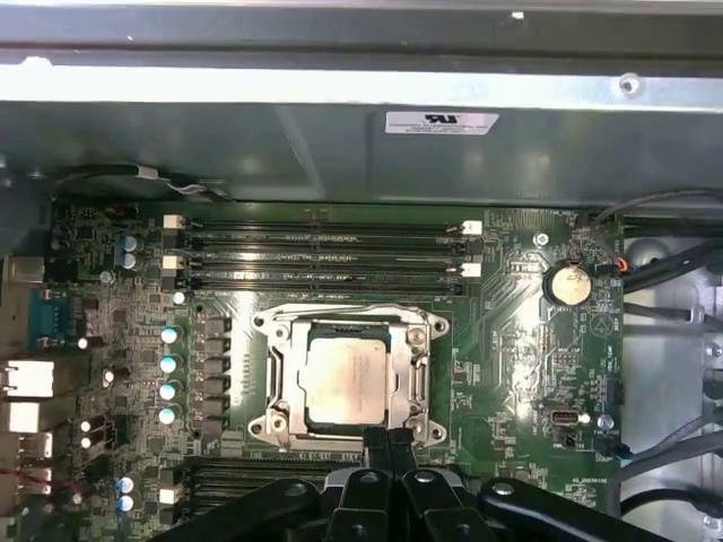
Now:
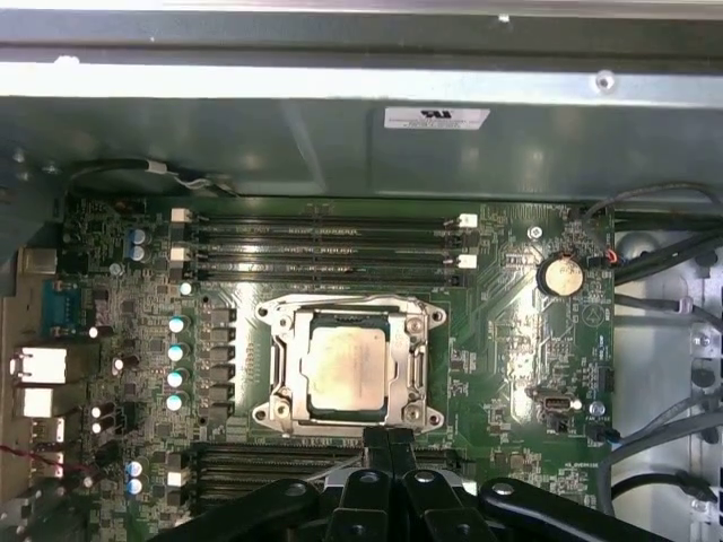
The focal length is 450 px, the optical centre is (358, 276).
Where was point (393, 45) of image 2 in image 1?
[395, 45]
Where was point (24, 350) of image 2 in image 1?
[9, 363]
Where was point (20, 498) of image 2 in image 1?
[6, 517]
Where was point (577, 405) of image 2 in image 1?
[585, 419]
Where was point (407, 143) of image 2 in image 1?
[409, 149]
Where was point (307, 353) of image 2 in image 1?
[305, 365]
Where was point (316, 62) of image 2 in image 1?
[311, 64]
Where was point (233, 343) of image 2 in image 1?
[228, 354]
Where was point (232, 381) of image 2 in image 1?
[227, 393]
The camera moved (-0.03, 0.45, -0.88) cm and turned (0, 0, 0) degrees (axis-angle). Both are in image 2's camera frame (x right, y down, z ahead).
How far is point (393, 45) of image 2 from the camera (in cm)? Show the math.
Same point in image 1: (395, 45)
Lens distortion: small
With the camera's turn undone = (395, 45) rotated by (0, 0, 0) degrees = (395, 45)
Shift in x = 395 - 393 = 2 px, too small to triangulate
Depth by eye ≈ 9.5 cm
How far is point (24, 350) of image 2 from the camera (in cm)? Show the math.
Same point in image 1: (9, 363)
Lens distortion: small
With the camera's turn undone = (9, 363) rotated by (0, 0, 0) degrees = (9, 363)
Shift in x = 9 - 24 = -15 px
Pixels from centre = 9 - 358 = -349 px
Depth = (focal length × move right - pixels from centre × move ahead) / shift = (450 × (-0.03) - (-349) × (-0.88)) / (-15) = (-13.5 - 307.12) / (-15) = -320.62 / (-15) = 21.4 cm
